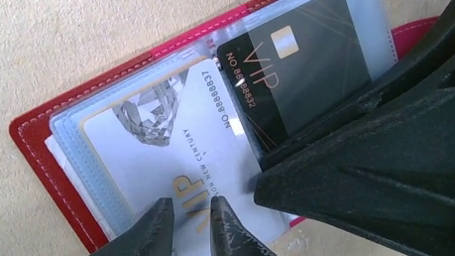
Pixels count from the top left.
1. Relative to the red cover at column 30, row 131, is steering to the left a move away from or toward it?
A. away from B. toward
B
2. Would turning the camera left swing it away from or toward the red cover at column 30, row 131?
A. toward B. away from
A
3. Seen from the wrist camera, if a straight sideways move brings the gripper against the dark card at column 291, row 67, which side of the dark card at column 291, row 67, right or left, stays untouched?
A. right B. left
A
